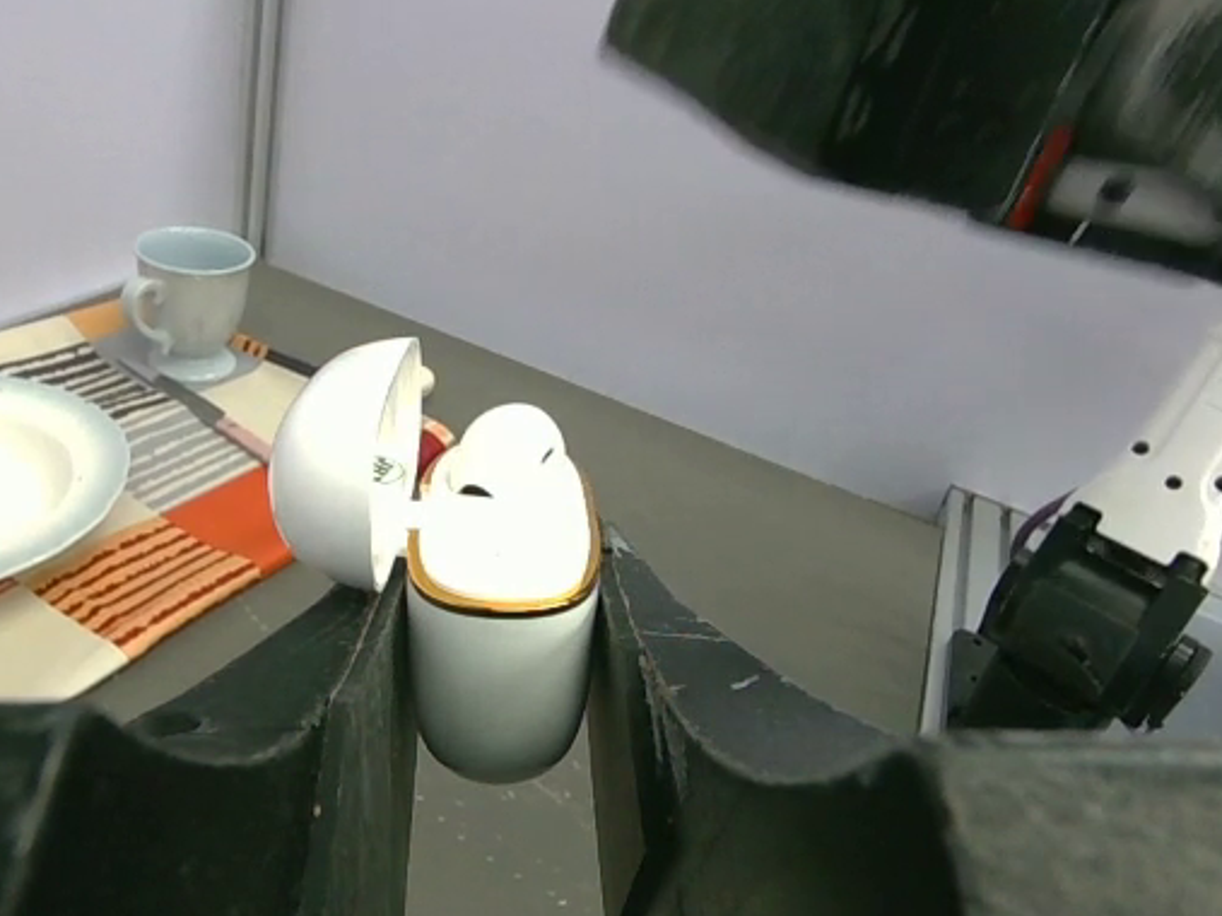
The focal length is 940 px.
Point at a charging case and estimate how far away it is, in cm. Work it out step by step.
Position in the image: (502, 570)
Endpoints: (332, 363), (580, 721)
Apparent span = sqrt((580 - 332)^2 + (721 - 363)^2) = 436 px
Actual span: about 5.2 cm
Distance = focal length * actual span / apparent span = 940 * 5.2 / 436 = 11.2 cm
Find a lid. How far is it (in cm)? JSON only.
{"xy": [348, 437], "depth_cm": 10.2}
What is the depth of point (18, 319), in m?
0.770
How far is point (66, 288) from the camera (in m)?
0.815
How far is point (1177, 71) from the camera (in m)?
0.168
